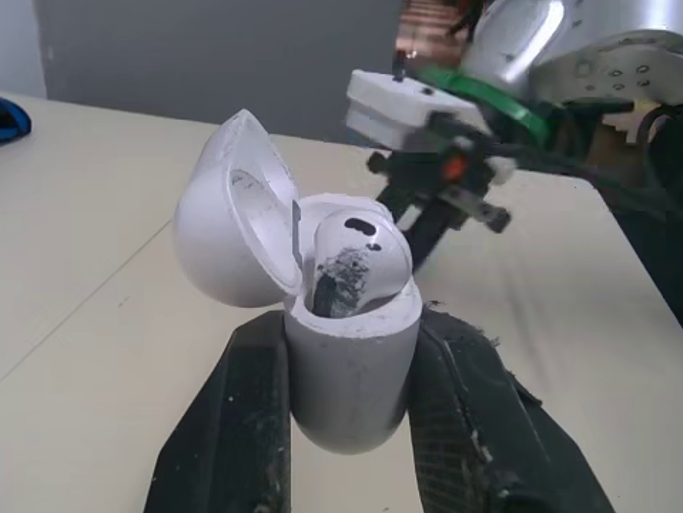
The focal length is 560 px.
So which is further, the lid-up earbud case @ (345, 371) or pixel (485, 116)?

pixel (485, 116)

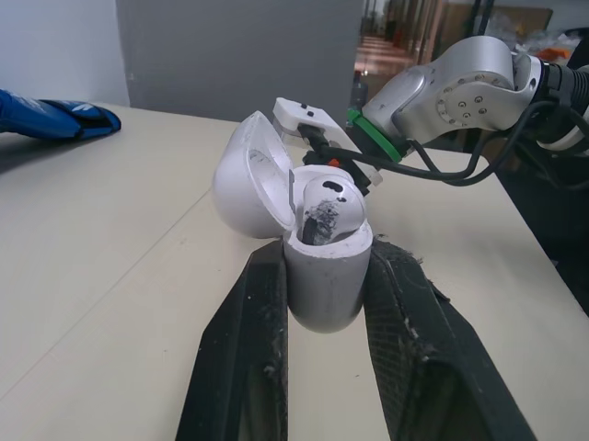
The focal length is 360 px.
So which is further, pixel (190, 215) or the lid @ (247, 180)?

pixel (190, 215)

